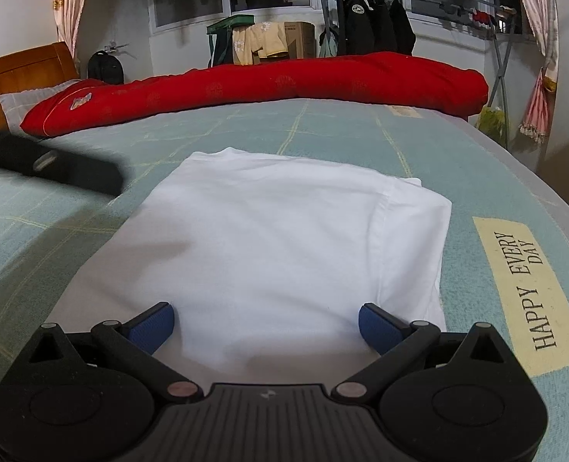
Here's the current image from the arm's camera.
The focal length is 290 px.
> Can you tell how far the green bed at pixel (x=490, y=176) is from the camera in millimeters?
317
> In this picture, how far from the camera is the white garment at pixel (x=278, y=245) in millimeters?
179
> Estimate the true distance between the white garment at pixel (x=278, y=245) and the green bed at pixel (x=490, y=176). Report lengths in millimeters.
331
